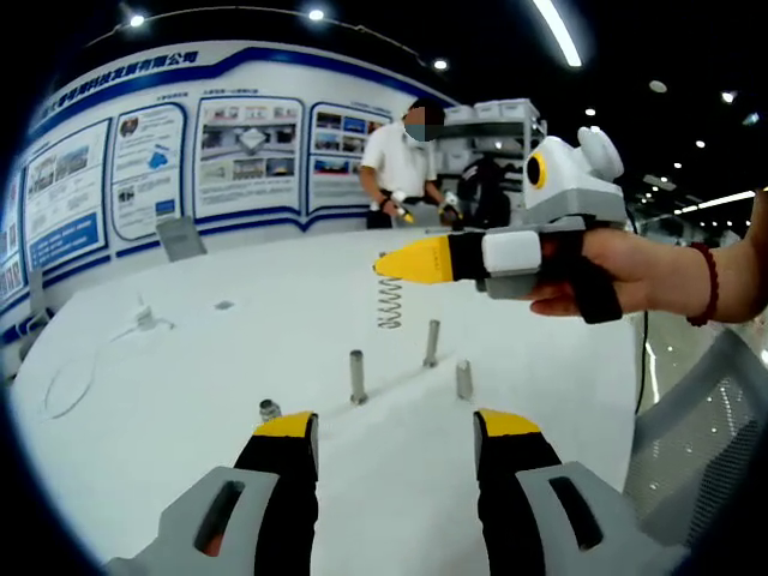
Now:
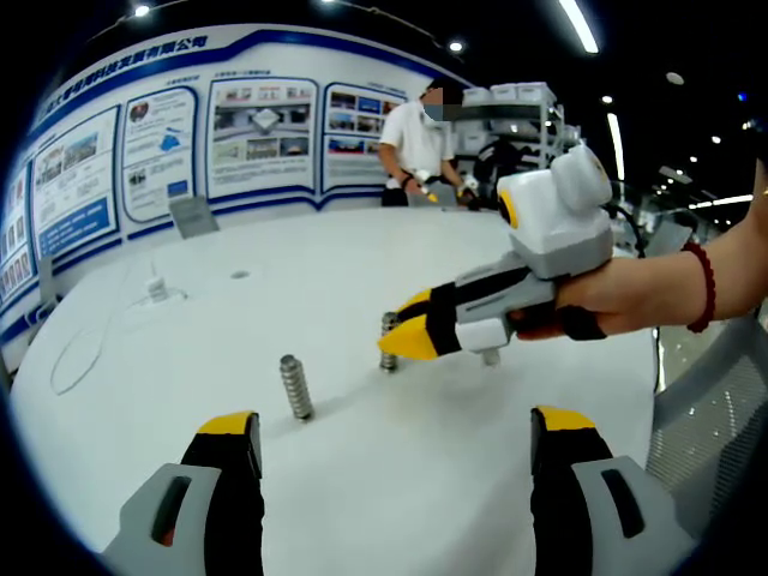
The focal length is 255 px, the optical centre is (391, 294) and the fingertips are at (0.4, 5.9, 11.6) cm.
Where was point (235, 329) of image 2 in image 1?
[220, 362]
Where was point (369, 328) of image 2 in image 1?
[342, 361]
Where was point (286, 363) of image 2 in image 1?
[265, 407]
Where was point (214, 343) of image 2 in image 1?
[200, 376]
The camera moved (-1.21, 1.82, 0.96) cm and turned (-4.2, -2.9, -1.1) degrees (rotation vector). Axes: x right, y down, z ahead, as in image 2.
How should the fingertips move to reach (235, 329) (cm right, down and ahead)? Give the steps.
Same point in image 1: (220, 362)
Lens distortion: too large to triangulate
Depth by eye ≈ 26.5 cm
Right of the camera ≈ -18.8 cm
Down from the camera ≈ 4.2 cm
Offset = (right, down, depth) − fingertips = (-18.8, 4.2, 26.5) − (0.4, 5.9, 11.6) = (-19.2, -1.7, 14.9) cm
Would the fingertips close on that exact spot? no
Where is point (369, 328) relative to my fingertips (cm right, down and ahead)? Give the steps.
Same point in image 1: (342, 361)
Lens distortion: too large to triangulate
Depth by eye ≈ 28.7 cm
Right of the camera = (x − centre x) × depth ÷ focal length = (369 − 391) × 28.7 ÷ 255 = -2.5 cm
Down from the camera = (y − centre y) × depth ÷ focal length = (328 − 294) × 28.7 ÷ 255 = 3.8 cm
Offset = (right, down, depth) − fingertips = (-2.5, 3.8, 28.7) − (0.4, 5.9, 11.6) = (-2.9, -2.1, 17.1) cm
Would the fingertips close on that exact spot? no
